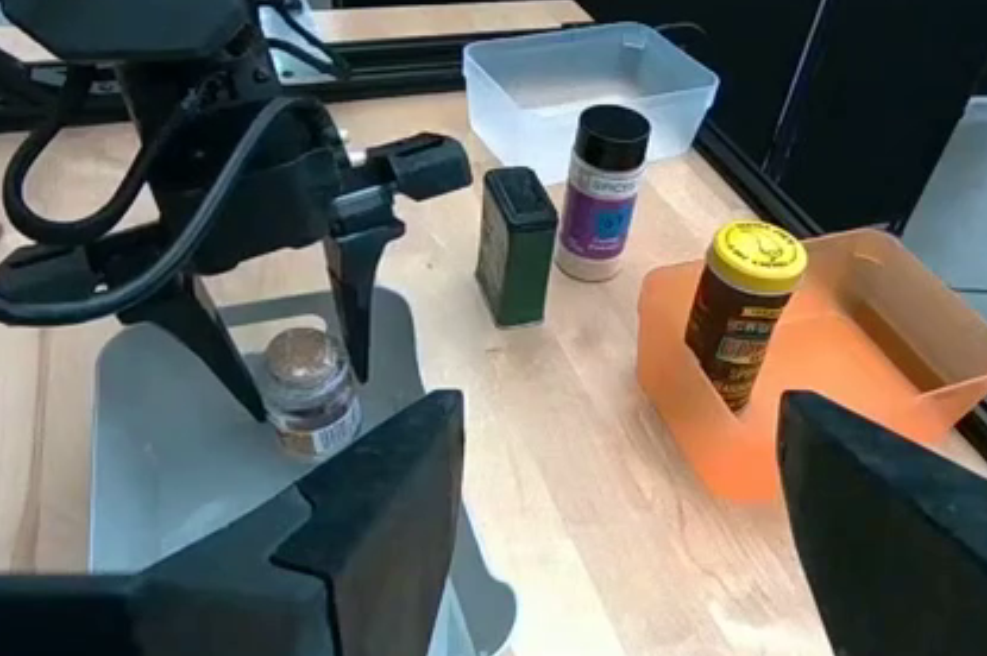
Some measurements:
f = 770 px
Q: Is the target, the dark green tin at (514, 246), left or right of where the fingers are? Answer in JSON.
A: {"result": "left"}
Q: Gripper-to-bin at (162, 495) alignment offset, please. Answer in inches. Answer in JSON. Count right and down as positive.
A: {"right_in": -7.6, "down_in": 6.6}
Q: How far does the hand need to go straight ahead to be even with the bin, in inches? Answer in JSON.
A: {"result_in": 8.3}
Q: How far ahead along the tool axis is the dark green tin from the TCP, in inches? Answer in JSON.
A: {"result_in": 12.7}
